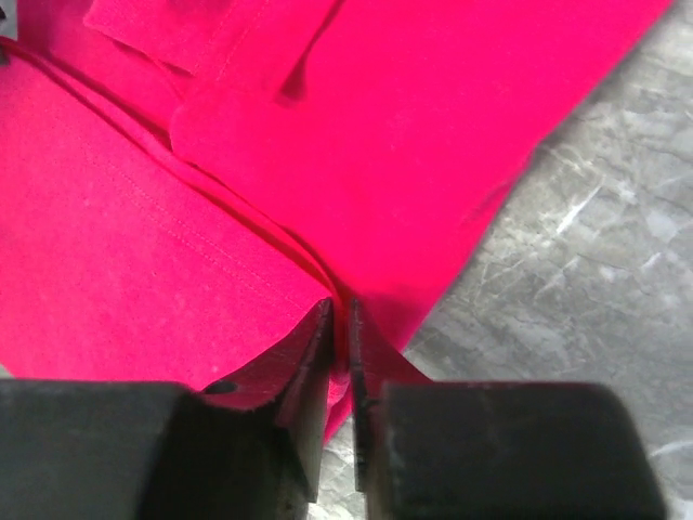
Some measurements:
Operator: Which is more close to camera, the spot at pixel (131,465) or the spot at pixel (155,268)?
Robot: It's the spot at pixel (131,465).
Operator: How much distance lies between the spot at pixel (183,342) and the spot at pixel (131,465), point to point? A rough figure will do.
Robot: About 167 mm, straight-line.
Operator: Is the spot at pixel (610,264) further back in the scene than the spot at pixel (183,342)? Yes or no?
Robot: no
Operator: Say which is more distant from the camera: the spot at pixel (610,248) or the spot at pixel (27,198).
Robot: Looks like the spot at pixel (27,198).
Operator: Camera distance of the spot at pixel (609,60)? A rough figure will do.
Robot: 105 mm or so.
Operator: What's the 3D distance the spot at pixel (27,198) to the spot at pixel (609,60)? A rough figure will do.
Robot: 252 mm
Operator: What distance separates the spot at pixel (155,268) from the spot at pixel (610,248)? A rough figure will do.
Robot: I'd say 175 mm.
